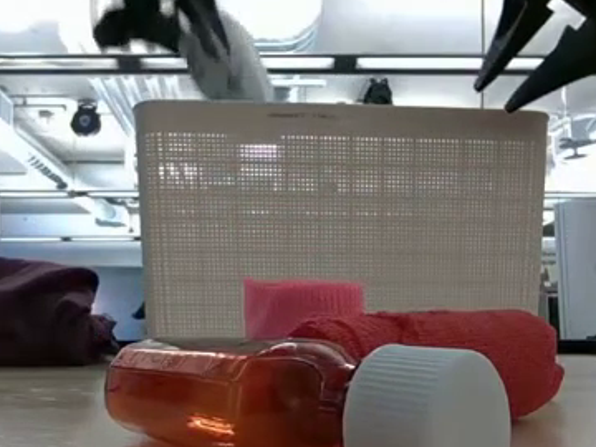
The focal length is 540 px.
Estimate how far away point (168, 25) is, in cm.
54.8
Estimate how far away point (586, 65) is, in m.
0.378
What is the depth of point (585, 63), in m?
0.378
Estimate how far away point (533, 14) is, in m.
0.360
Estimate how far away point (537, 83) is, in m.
0.404
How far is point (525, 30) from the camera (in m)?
0.370
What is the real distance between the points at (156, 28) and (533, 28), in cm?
34.2
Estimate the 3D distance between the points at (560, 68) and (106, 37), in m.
0.423
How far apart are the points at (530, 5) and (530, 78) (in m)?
0.072
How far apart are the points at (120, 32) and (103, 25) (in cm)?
2.1
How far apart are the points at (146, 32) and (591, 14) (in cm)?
38.5
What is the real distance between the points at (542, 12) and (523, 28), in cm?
1.4
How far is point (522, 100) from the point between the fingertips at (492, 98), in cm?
2.1
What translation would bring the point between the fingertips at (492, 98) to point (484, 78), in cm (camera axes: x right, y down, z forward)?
-1.4, -0.9, -1.8
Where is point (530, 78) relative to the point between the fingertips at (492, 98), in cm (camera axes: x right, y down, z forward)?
2.6, -1.3, -0.8
